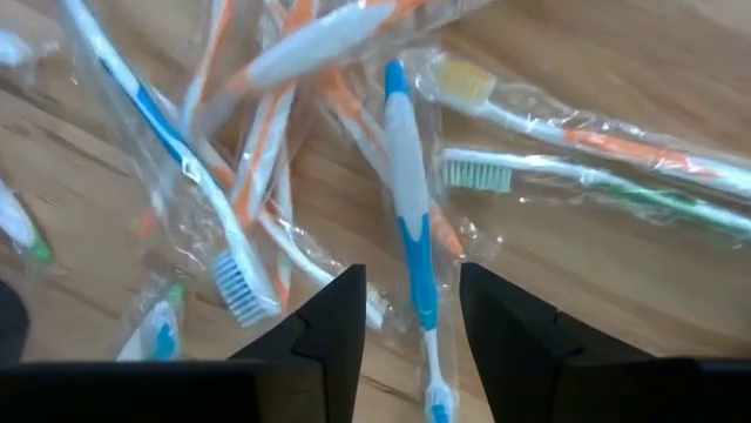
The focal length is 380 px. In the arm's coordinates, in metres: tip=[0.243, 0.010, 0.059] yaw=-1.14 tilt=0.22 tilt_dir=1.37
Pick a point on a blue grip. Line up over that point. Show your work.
Blue grip: pixel (424, 289)
Spot straight below the gripper: (430, 226)
Gap right in the image ≈ -0.002 m
Gap up in the image ≈ -0.029 m
Image right, in the arm's axes = (cos(yaw), sin(yaw)) = (cos(-1.14), sin(-1.14)) = (0.418, -0.909)
Image up, in the arm's axes = (-sin(yaw), cos(yaw)) = (0.909, 0.418)
Move = gap right × image right + gap up × image up = -0.002 × (0.418, -0.909) + (-0.029) × (0.909, 0.418) = (-0.027, -0.010) m
Target = tip + move = (0.243, 0.010) + (-0.027, -0.010) = (0.216, 0.000) m
Distance to move = √((-0.027)² + (-0.010)²) = 0.029 m
Already lined up (within 0.02 m)? 0.029 ≥ 0.02, so no
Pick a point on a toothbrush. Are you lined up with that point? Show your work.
Toothbrush: pixel (405, 150)
Spot straight below the gripper: (430, 226)
Gap right in the image ≈ -0.012 m
Gap up in the image ≈ 0.032 m
Image right, in the arm's axes = (cos(yaw), sin(yaw)) = (cos(-1.14), sin(-1.14)) = (0.418, -0.909)
Image up, in the arm's axes = (-sin(yaw), cos(yaw)) = (0.909, 0.418)
Move = gap right × image right + gap up × image up = -0.012 × (0.418, -0.909) + 0.032 × (0.909, 0.418) = (0.024, 0.024) m
Target = tip + move = (0.243, 0.010) + (0.024, 0.024) = (0.267, 0.034) m
Distance to move = √(0.024² + 0.024²) = 0.034 m
Lined up (within 0.02 m)? 0.034 ≥ 0.02, so no
